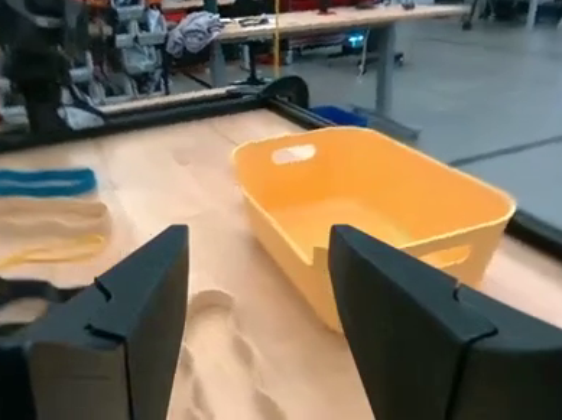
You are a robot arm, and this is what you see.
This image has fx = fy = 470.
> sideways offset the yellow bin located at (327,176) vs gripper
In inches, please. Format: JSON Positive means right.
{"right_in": 4.0}
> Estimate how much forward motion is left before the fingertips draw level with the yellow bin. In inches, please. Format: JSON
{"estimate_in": 13.2}
